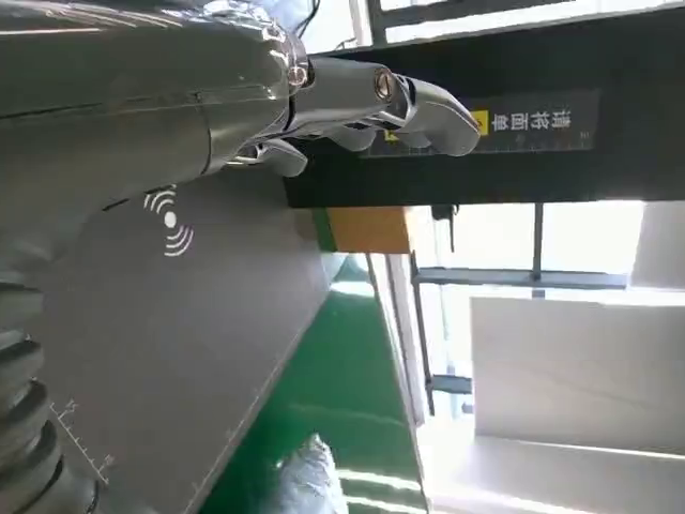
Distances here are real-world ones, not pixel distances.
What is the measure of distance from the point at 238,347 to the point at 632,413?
3.95 m

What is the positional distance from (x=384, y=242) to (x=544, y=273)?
9.400 ft

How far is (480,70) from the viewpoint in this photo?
38.3 centimetres

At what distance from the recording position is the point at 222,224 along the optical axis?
418mm

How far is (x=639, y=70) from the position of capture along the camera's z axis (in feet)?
1.13

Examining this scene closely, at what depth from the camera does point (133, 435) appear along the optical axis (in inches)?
12.25

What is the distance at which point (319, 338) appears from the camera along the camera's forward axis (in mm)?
637

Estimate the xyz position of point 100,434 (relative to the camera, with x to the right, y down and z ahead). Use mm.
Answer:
(-149, 109, 286)

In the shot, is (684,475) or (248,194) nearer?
(248,194)

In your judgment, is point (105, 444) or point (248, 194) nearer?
point (105, 444)

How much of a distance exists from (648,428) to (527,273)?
1.62m

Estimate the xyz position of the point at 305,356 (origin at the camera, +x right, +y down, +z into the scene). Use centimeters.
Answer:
(-4.7, 12.7, 59.1)

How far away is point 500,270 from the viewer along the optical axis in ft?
10.89

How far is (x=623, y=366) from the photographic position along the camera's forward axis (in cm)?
325.6

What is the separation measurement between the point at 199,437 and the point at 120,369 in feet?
0.36

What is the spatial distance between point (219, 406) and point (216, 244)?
0.468 ft

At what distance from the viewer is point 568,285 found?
312.4 centimetres

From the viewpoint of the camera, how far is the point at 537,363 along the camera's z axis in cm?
348.9

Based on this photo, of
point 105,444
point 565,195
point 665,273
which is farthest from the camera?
point 665,273

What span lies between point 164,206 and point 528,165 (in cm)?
31.0

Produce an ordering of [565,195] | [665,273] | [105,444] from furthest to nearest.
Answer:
[665,273], [565,195], [105,444]

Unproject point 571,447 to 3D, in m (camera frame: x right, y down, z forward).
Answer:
(1.931, 1.607, 3.747)

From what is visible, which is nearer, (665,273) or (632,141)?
(632,141)
